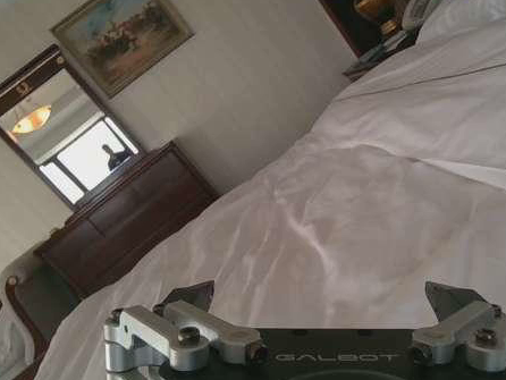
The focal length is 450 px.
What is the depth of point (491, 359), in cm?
11.9
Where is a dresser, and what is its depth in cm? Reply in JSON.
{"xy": [152, 195], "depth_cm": 299.4}
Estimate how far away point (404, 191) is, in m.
0.682
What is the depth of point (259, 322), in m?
0.637
